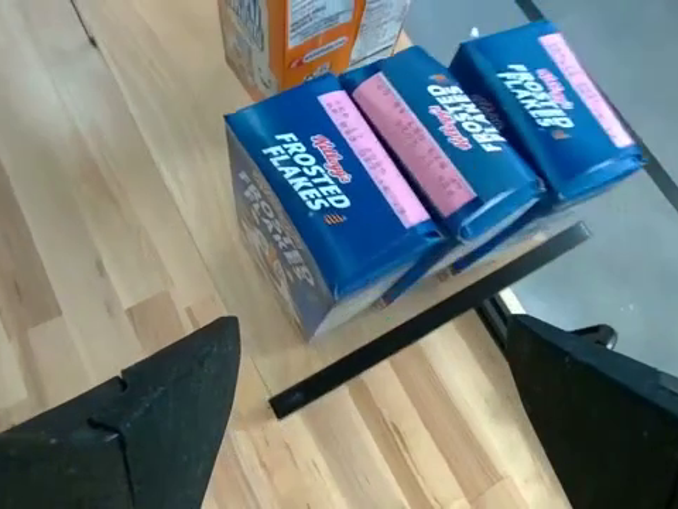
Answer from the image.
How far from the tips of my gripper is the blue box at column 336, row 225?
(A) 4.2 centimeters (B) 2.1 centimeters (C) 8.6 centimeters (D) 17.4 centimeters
(A) 4.2 centimeters
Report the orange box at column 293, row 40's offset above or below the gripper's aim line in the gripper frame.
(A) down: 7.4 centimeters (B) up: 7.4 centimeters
(B) up: 7.4 centimeters
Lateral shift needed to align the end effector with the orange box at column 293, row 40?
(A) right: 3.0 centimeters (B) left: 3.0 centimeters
(B) left: 3.0 centimeters
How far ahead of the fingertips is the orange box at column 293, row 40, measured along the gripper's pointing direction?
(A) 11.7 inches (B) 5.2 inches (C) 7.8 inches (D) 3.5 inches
(B) 5.2 inches
